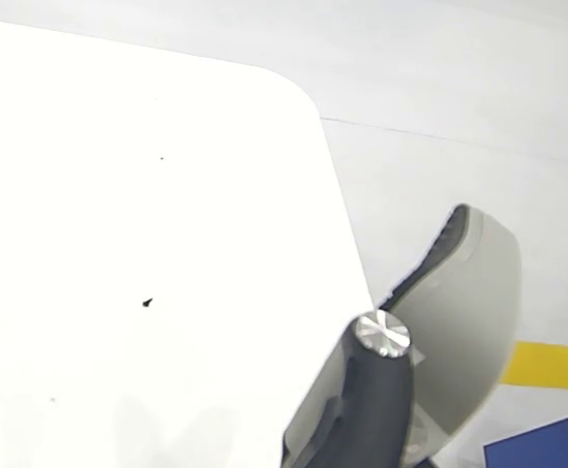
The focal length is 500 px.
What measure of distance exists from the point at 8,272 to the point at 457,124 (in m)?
1.627

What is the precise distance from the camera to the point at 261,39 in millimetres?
1590

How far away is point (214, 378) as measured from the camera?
0.863ft

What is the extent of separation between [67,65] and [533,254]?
4.512 ft

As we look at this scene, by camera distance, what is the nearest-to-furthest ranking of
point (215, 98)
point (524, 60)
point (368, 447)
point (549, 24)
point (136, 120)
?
1. point (368, 447)
2. point (136, 120)
3. point (215, 98)
4. point (524, 60)
5. point (549, 24)

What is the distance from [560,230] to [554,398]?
491 millimetres

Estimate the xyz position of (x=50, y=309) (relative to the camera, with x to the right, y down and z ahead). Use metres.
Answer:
(-0.122, 0.042, 0.244)

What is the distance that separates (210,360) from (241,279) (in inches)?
2.19

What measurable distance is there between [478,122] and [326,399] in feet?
5.853

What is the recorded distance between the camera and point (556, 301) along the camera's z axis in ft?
4.624

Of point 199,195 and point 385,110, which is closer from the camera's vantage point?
point 199,195

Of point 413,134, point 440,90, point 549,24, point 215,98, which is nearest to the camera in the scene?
point 215,98

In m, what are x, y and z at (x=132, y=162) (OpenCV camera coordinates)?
(-0.101, -0.046, 0.322)

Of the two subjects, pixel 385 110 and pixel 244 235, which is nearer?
pixel 244 235

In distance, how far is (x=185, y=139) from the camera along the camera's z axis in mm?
354

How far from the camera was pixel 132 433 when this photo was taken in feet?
0.755

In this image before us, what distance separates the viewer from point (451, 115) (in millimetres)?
1704

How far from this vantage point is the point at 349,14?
1854 mm

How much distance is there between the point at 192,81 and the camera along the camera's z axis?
394 mm

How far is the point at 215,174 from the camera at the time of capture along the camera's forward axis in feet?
1.135

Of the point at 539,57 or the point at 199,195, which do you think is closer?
the point at 199,195

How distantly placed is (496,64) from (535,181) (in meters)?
0.572

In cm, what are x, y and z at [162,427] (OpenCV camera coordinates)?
(-5.8, 9.4, 23.8)
